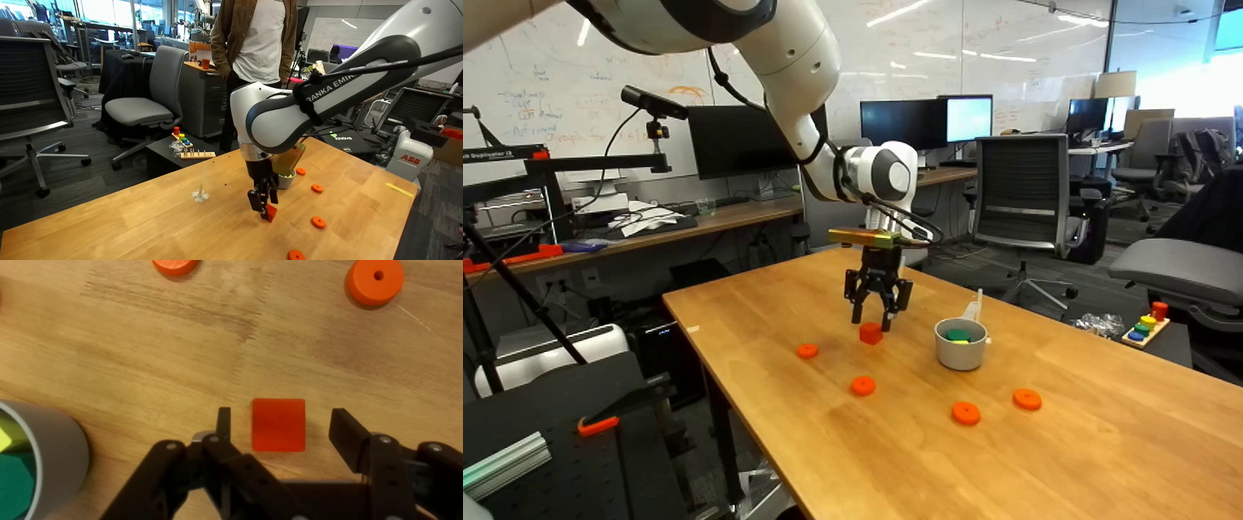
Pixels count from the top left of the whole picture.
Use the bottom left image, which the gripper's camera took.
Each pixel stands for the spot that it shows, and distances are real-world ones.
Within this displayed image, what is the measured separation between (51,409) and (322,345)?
19.4 cm

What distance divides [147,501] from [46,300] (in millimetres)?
195

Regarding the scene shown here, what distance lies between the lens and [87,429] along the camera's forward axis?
195mm

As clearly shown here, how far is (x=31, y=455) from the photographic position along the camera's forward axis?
164 mm

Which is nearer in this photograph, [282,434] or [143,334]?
[282,434]

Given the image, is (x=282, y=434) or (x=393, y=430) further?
(x=393, y=430)

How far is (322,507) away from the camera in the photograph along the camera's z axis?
8.4cm

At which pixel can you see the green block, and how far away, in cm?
(14, 484), 15.1 cm

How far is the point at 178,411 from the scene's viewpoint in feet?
0.637

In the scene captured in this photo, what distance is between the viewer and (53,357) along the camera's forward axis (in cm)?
19.9

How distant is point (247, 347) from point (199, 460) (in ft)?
0.346

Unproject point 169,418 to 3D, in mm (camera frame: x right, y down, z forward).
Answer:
(-46, 20, 194)

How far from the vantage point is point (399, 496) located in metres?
0.079

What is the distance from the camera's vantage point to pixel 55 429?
15.8 cm

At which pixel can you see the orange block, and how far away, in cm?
(279,425), 16.3 cm

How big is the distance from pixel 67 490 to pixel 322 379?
18.3 centimetres

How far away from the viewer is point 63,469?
0.502ft

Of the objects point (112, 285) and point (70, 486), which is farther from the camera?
point (112, 285)

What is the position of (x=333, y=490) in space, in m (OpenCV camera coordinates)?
(0.035, 0.035, 0.092)

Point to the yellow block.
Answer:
(5, 441)
